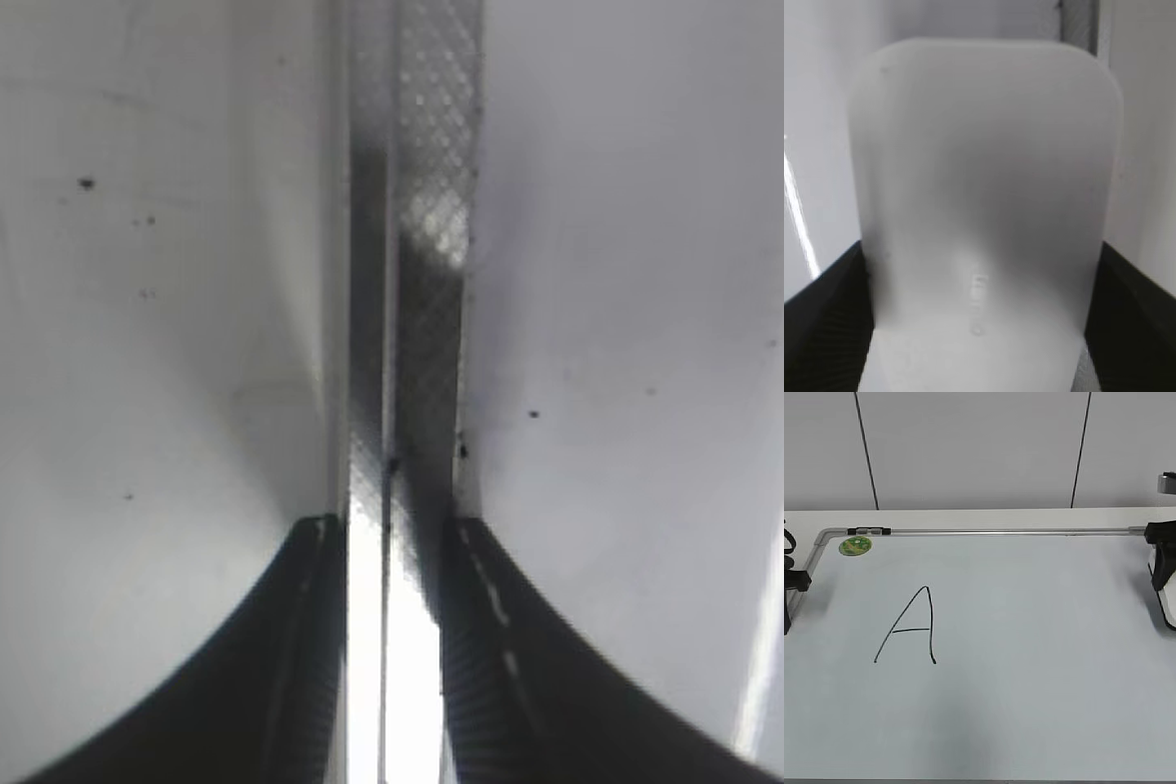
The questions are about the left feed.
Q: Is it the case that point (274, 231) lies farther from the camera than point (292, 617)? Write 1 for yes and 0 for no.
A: 1
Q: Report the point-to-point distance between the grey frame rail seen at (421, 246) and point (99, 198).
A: Roughly 4.5 centimetres
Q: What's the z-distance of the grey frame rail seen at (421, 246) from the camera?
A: Roughly 10.7 centimetres
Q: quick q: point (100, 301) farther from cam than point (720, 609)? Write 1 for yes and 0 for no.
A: 0
